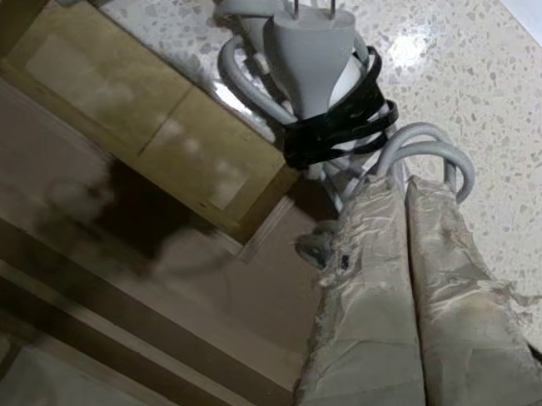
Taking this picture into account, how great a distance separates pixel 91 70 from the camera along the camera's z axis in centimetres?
77.3

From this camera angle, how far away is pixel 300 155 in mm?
225

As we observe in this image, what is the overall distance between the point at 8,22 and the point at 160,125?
8.38 inches

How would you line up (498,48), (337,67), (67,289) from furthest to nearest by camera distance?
1. (67,289)
2. (498,48)
3. (337,67)

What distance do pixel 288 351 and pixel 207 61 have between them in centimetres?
69.4

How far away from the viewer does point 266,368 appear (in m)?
0.870

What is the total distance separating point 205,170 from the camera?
2.664 feet

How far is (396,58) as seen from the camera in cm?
26.5

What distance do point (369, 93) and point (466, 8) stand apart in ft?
0.311

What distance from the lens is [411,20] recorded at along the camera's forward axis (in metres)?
0.262

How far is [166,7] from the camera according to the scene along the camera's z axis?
245 mm

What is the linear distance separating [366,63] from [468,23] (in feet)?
0.256

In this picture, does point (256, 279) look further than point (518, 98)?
Yes

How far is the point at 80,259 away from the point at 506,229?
644 mm

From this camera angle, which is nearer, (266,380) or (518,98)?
(518,98)

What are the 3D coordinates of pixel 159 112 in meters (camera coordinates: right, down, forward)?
(-0.154, -0.127, 0.797)

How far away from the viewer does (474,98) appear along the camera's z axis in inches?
10.77

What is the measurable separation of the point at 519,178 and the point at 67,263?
0.659 metres

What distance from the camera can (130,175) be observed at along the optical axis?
784 mm

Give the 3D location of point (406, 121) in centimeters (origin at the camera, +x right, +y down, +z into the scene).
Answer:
(7.0, -4.2, 27.0)

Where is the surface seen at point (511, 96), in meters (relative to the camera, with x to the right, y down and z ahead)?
(0.131, -0.059, 0.277)

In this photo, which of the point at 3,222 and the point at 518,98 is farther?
the point at 3,222

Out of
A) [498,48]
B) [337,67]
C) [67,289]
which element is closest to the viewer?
[337,67]
